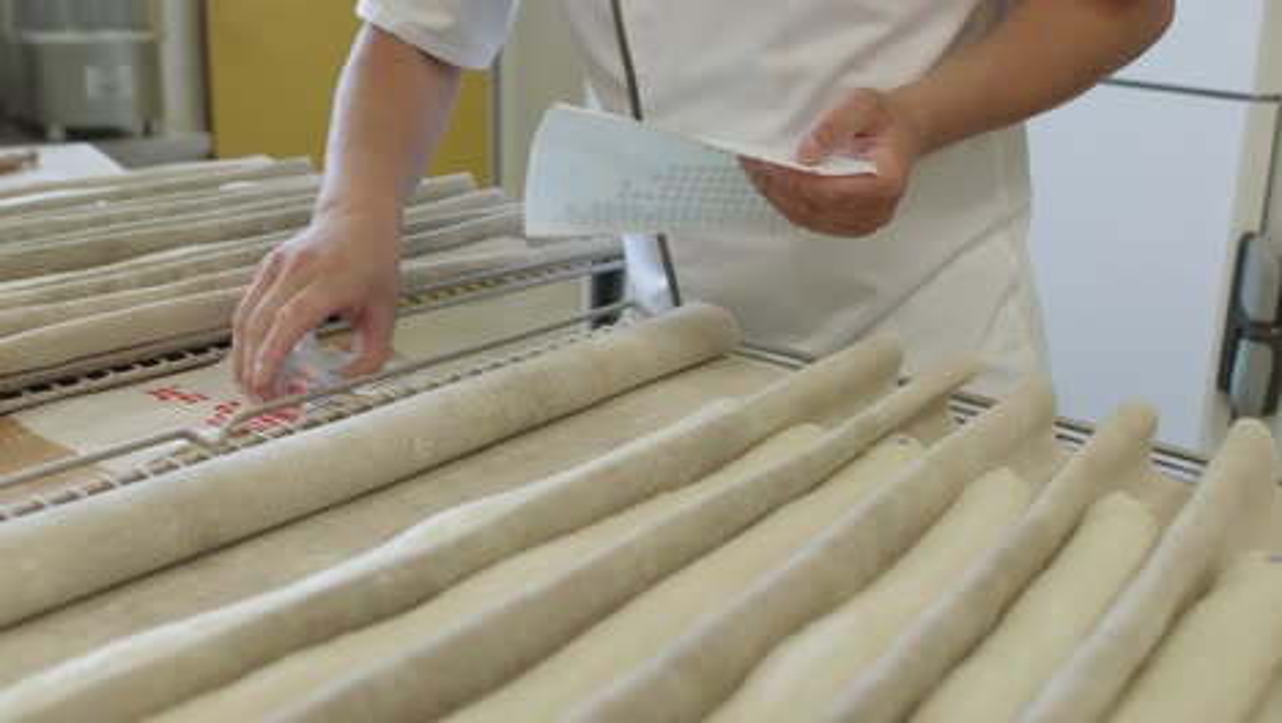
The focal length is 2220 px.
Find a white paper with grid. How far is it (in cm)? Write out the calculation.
Position in the image: (645, 179)
Edge pixels: (530, 173), (875, 171)
Apparent span = √((875 - 530)² + (173 - 171)²) = 345 px
Physical span ≈ 21.0 cm
Distance = focal length × physical span / apparent span = 2220 × 21.0 / 345 = 135.1 cm
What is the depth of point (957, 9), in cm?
157.4
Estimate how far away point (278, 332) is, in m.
1.44
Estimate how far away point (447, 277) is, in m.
1.64
